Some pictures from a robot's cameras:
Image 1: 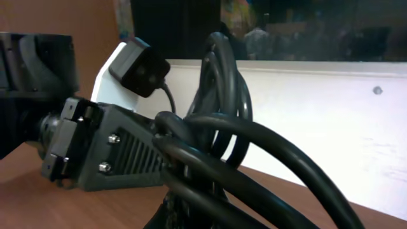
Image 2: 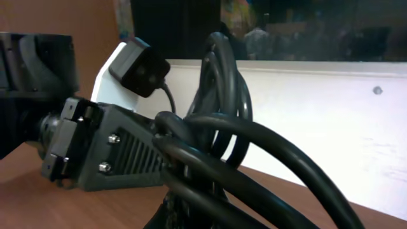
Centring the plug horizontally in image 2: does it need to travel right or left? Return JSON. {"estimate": "right"}
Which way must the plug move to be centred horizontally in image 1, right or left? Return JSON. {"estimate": "right"}
